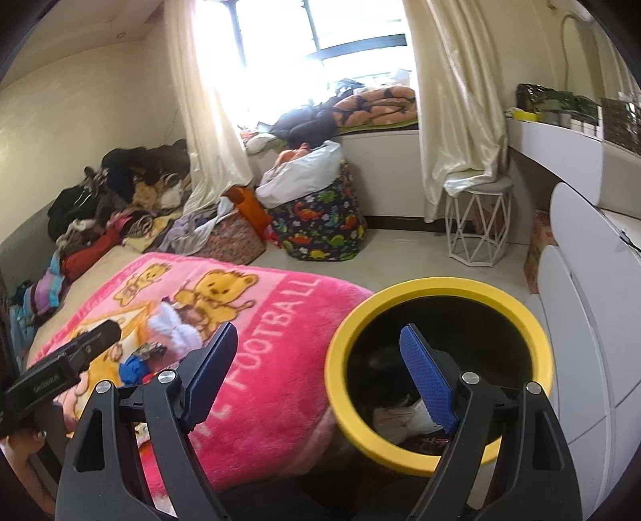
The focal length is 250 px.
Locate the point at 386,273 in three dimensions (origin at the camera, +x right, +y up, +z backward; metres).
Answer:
(0.341, -0.057, -1.223)

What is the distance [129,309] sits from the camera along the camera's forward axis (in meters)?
0.482

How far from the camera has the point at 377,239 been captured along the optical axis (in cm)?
150.4

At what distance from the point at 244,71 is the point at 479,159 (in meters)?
2.443

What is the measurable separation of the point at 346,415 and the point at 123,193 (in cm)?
186.7

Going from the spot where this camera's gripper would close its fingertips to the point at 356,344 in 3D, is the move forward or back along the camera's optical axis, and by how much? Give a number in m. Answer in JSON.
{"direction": "forward", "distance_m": 0.167}

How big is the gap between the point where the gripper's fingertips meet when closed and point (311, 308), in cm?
25.5

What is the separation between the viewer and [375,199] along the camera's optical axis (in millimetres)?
1497

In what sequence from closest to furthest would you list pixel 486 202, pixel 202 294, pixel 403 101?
pixel 202 294, pixel 486 202, pixel 403 101

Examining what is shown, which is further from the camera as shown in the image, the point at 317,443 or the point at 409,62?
the point at 409,62

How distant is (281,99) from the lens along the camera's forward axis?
2.005 metres

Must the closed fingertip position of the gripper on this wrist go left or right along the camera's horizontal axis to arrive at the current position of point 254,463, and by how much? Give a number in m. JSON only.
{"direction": "left", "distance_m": 0.072}

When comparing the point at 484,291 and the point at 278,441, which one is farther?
the point at 484,291

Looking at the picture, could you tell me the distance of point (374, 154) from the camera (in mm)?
1327

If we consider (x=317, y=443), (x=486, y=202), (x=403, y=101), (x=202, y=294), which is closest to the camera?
(x=317, y=443)

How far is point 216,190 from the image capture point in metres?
1.629

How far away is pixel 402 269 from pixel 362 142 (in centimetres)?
77.2

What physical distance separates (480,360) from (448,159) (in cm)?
108.2

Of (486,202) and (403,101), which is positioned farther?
(403,101)

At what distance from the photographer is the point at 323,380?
297 mm

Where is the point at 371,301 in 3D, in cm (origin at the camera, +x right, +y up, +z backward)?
(7.1, -5.4, -33.0)

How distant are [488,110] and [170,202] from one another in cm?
203.0

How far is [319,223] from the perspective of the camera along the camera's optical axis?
1234 millimetres

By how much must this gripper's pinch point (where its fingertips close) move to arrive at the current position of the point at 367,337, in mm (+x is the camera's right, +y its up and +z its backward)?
(64, -64, -185)

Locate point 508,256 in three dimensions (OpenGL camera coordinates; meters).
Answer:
(1.040, 0.031, -1.055)

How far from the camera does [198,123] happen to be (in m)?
1.429

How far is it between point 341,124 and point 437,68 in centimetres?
67.8
